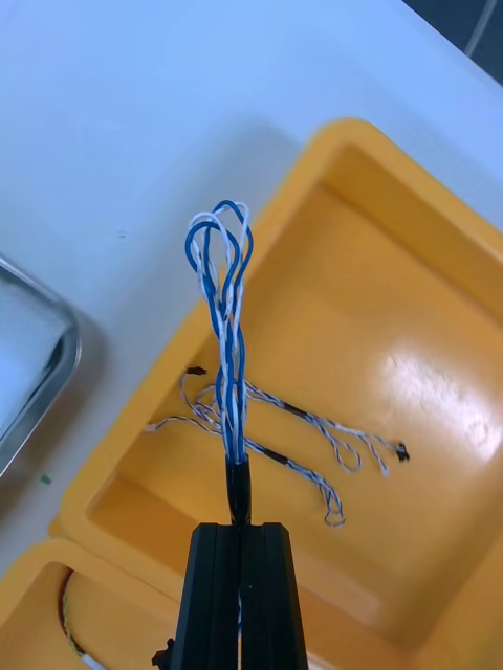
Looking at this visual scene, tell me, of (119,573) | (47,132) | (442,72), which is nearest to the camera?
(119,573)

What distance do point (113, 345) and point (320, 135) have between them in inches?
7.83

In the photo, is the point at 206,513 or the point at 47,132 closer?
the point at 47,132

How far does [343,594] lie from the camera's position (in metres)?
0.337

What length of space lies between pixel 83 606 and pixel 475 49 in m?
0.524

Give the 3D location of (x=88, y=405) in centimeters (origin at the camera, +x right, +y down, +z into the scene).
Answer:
(-11.5, 5.3, 30.7)

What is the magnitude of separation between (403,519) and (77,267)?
32.4cm

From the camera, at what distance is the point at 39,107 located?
11.21 inches

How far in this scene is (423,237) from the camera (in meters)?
0.289

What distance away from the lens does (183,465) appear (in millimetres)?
315

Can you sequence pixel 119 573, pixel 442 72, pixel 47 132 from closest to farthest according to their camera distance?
pixel 119 573 → pixel 47 132 → pixel 442 72

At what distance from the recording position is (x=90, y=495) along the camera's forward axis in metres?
0.245

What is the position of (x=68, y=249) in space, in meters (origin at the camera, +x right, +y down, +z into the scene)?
(-0.125, -0.061, 0.296)

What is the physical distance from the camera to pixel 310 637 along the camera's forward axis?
284mm

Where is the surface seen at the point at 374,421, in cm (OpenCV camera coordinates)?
(10.4, 6.8, 32.5)

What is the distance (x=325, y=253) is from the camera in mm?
313

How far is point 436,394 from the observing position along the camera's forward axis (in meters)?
0.329

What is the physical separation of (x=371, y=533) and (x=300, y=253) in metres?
0.232

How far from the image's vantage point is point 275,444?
31.9 centimetres

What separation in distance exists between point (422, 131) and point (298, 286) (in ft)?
0.502

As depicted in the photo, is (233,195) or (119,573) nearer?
(119,573)

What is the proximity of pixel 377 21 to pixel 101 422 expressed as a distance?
0.363 meters

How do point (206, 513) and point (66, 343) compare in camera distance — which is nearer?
point (66, 343)
